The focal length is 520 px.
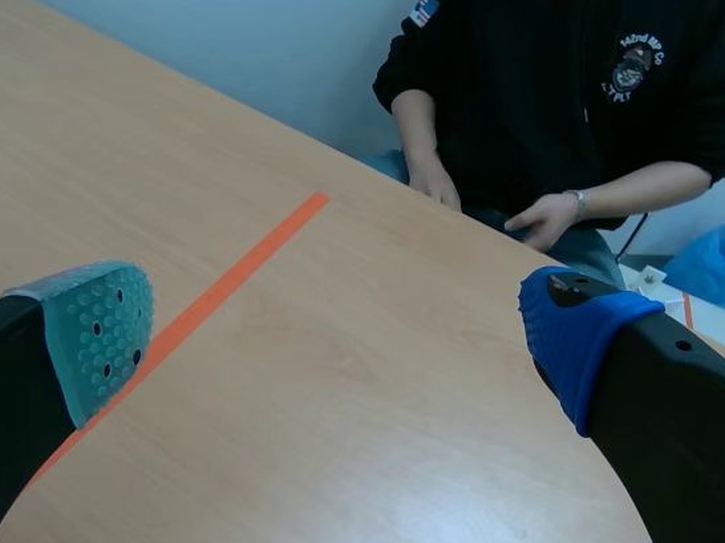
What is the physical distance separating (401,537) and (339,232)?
1.023 ft

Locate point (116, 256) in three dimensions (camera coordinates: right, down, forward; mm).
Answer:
(-221, -13, 474)

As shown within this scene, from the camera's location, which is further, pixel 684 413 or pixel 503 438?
pixel 503 438

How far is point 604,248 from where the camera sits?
34.55 inches

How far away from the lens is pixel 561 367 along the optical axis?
0.10m

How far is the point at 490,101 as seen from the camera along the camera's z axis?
78.4 centimetres

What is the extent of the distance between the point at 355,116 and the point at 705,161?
2.199 feet

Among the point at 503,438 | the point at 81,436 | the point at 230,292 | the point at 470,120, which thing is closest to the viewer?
the point at 81,436

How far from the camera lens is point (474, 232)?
2.058 feet

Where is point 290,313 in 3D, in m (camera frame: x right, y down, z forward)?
(-0.065, 0.039, 0.477)

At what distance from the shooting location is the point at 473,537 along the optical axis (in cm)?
37.4

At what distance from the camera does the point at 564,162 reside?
78.3 cm

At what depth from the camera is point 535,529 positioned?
1.275 feet

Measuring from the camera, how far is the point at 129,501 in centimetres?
34.0

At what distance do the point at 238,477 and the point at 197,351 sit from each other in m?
0.11

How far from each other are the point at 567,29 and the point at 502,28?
9.3cm

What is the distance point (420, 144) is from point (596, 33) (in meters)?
0.30

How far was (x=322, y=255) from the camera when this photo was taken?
1.766 ft

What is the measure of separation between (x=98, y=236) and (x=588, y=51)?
0.65m

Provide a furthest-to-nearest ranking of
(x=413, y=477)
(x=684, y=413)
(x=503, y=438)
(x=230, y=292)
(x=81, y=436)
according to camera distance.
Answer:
(x=230, y=292) > (x=503, y=438) > (x=413, y=477) > (x=81, y=436) > (x=684, y=413)

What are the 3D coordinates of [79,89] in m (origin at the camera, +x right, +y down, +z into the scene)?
(-0.342, -0.220, 0.636)

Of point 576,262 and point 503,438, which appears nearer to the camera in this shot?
point 503,438

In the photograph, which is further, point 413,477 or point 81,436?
point 413,477
